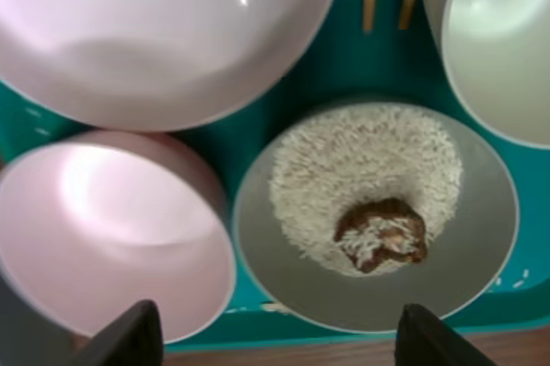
Sliding the rice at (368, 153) straight sideways out of the frame, which way is the shorter trip, left or right?
[A] left [B] right
[B]
Of the two sideways gaps around the rice, is the gap to the left border the larger one?
[A] no [B] yes
[B]
